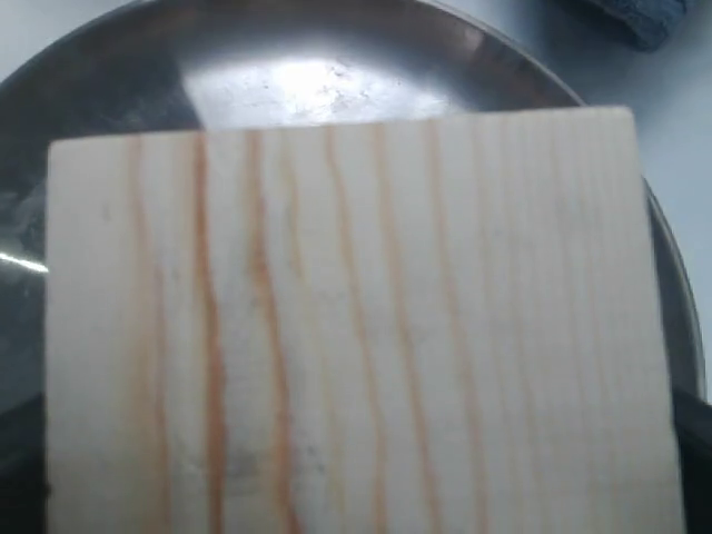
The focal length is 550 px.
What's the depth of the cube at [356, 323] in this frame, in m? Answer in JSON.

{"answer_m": 0.060}

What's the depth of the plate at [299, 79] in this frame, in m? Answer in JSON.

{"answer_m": 0.207}

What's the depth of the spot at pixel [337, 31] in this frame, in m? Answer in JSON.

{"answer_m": 0.206}

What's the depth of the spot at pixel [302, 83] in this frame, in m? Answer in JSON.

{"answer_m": 0.207}

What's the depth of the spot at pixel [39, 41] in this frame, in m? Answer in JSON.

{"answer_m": 0.210}

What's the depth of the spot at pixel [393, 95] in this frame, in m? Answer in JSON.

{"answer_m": 0.208}

